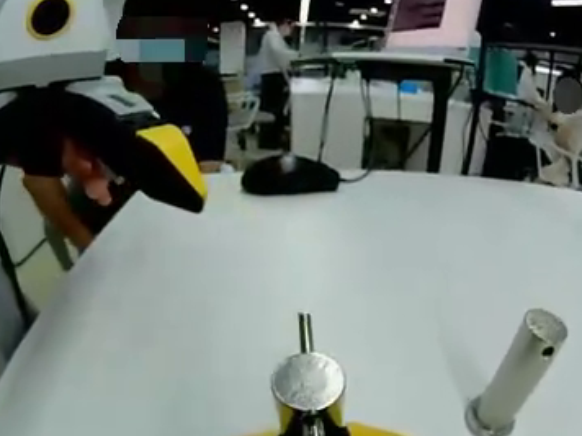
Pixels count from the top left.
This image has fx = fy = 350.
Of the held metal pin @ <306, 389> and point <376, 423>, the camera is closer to the held metal pin @ <306, 389>.
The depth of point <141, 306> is 8.1 in.
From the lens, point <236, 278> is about 9.3 in away.
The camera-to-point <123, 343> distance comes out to 6.9 in.
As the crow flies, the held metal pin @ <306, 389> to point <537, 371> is 3.5 in.
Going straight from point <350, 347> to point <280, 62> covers 127.0 in.
